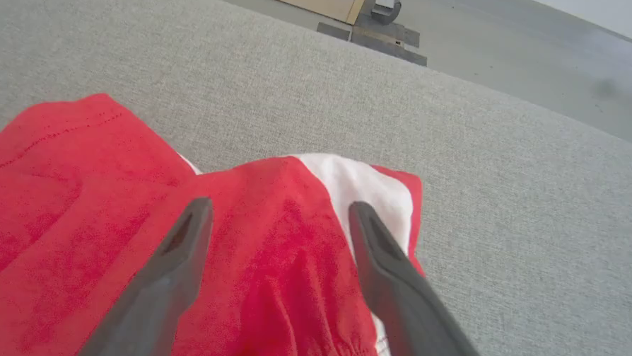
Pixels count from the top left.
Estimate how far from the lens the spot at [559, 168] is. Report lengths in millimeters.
The spot at [559, 168] sits about 262 mm away.
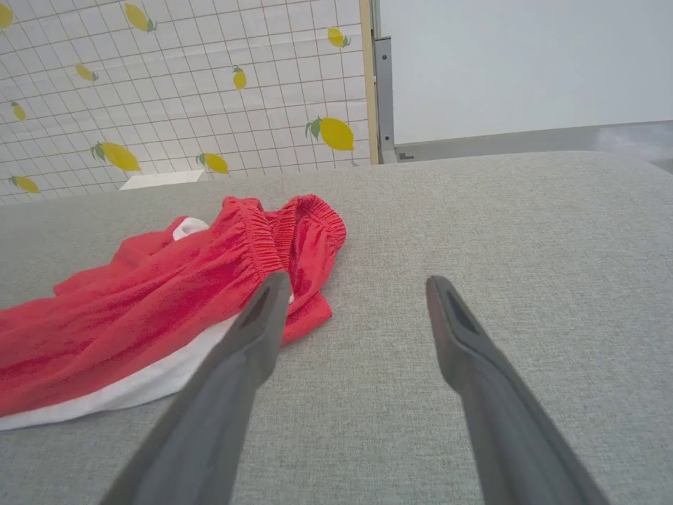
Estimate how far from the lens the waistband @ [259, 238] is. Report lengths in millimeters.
The waistband @ [259, 238] sits about 242 mm away.
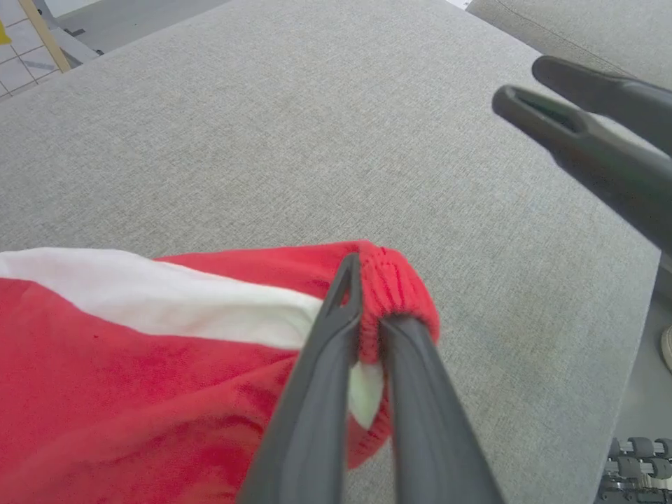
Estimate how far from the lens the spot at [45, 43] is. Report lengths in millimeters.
The spot at [45, 43] sits about 618 mm away.
